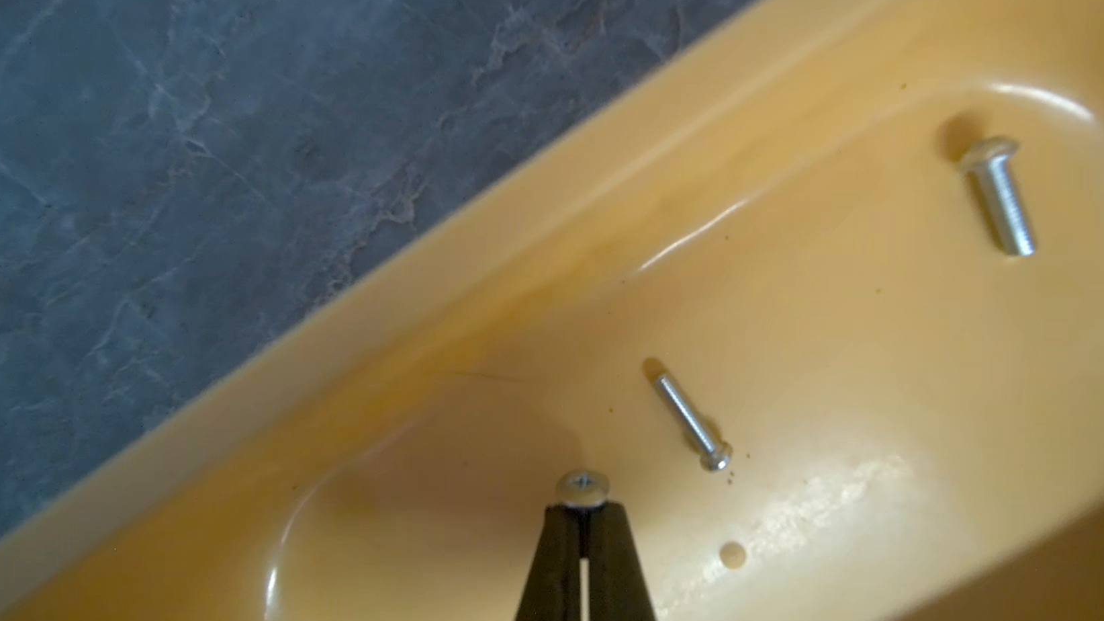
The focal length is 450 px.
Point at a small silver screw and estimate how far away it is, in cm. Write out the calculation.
Pixel: (987, 156)
Edges: (987, 138), (1005, 251)
Size in the image = sqrt((1005 - 987)^2 + (251 - 138)^2) = 114 px
Physical size ≈ 2.2 cm
Depth = focal length * physical size / size in the image = 450 * 2.2 / 114 = 8.7 cm
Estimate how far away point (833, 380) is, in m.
0.099
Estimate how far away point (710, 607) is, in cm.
10.6
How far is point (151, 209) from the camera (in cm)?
10.8
